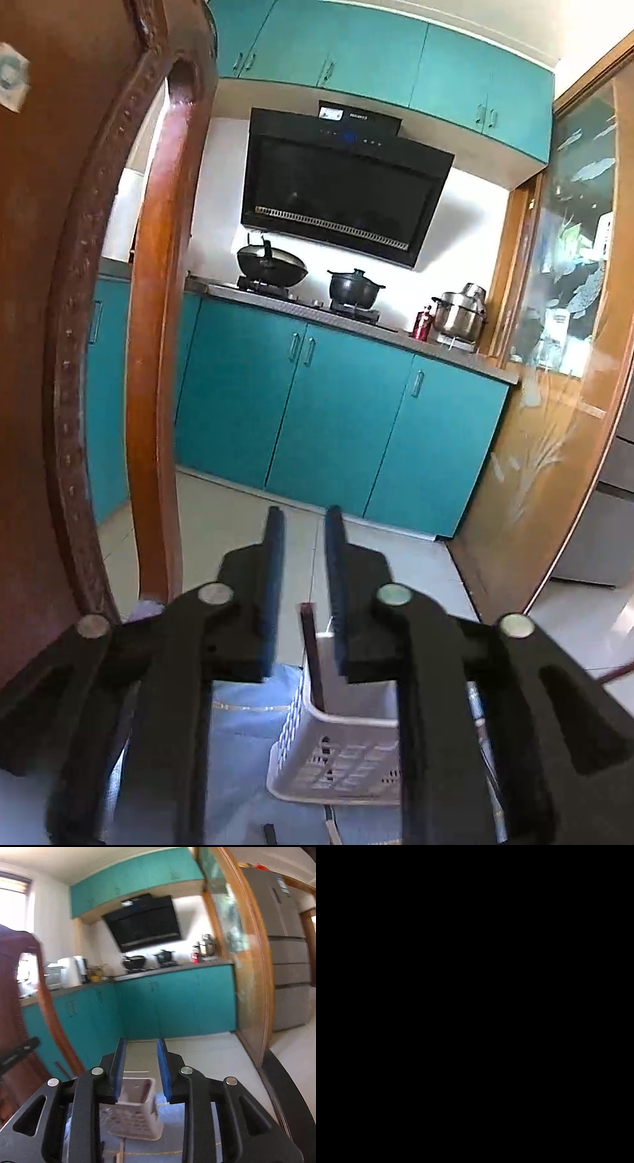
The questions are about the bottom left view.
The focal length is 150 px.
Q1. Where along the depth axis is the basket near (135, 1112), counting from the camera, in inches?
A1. 8.5 in

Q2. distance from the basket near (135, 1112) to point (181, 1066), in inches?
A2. 8.2 in

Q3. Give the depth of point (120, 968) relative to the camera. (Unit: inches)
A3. 80.6 in

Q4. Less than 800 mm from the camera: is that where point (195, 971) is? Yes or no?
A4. no

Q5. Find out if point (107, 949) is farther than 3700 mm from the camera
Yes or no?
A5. no

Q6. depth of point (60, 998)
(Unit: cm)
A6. 83.3 cm

